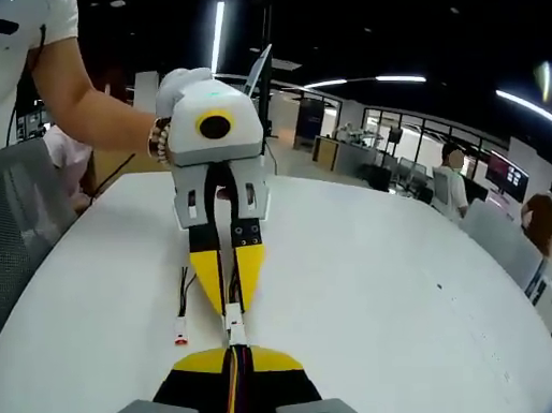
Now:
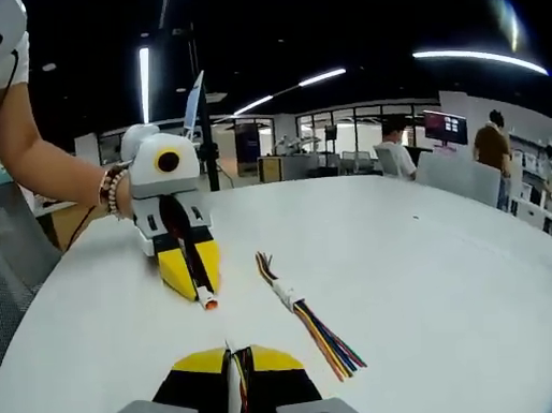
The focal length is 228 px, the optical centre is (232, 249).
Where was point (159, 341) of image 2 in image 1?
[132, 360]
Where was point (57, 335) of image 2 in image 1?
[52, 317]
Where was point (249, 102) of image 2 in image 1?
[322, 79]
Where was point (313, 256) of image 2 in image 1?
[312, 309]
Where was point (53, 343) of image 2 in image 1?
[47, 326]
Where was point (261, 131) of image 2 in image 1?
[327, 110]
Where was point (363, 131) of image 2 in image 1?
[426, 145]
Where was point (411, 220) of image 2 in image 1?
[434, 287]
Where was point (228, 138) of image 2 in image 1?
[292, 108]
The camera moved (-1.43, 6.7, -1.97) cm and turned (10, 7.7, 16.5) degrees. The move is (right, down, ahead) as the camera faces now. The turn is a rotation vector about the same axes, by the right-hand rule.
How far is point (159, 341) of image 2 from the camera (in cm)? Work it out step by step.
Match in image 1: (132, 360)
Lens distortion: too large to triangulate
Depth ≈ 13.9 cm
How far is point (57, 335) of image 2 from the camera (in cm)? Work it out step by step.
Match in image 1: (52, 317)
Lens distortion: too large to triangulate
Depth ≈ 14.0 cm
